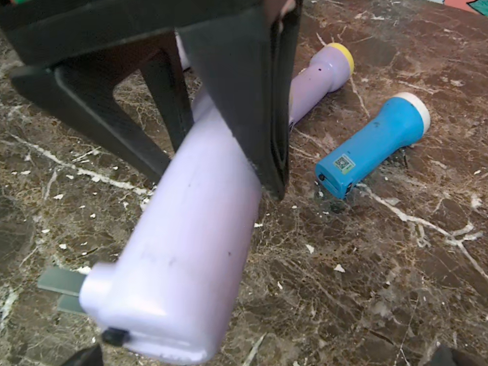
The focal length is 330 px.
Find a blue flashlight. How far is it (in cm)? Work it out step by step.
Pixel: (374, 143)
Edges: (324, 189), (423, 103)
Span in pixels = sqrt((423 - 324)^2 + (189 - 103)^2) = 131 px
Physical span ≈ 12.1 cm
Depth = focal length * physical span / span in pixels = 330 * 12.1 / 131 = 30.5 cm
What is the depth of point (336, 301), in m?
0.255
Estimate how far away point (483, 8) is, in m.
0.515
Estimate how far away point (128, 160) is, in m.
0.126
